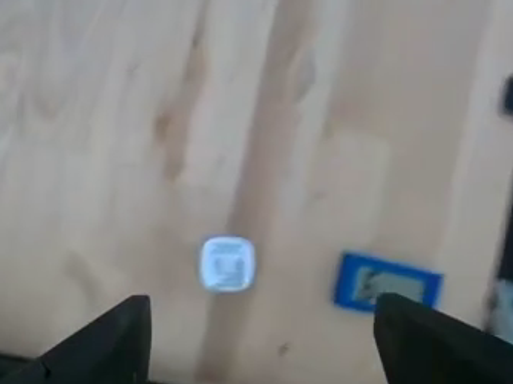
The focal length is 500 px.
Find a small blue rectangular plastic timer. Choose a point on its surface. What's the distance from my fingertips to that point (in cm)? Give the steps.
Where the fingertips would meet: at (261, 310), depth ≈ 11.0 cm
Small blue rectangular plastic timer: at (372, 277), depth ≈ 31.0 cm
Forward = object depth - fingertip depth = 31.0 - 11.0 = 20.0 cm
Right of the fingertips ≈ 8.8 cm
Down from the fingertips ≈ 1.4 cm
Distance = sqrt(forward^2 + right^2 + down^2) = sqrt(20.0^2 + 8.8^2 + 1.4^2) = 21.9 cm
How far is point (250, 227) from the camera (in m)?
0.312
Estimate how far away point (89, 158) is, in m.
0.302
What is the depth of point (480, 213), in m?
0.328
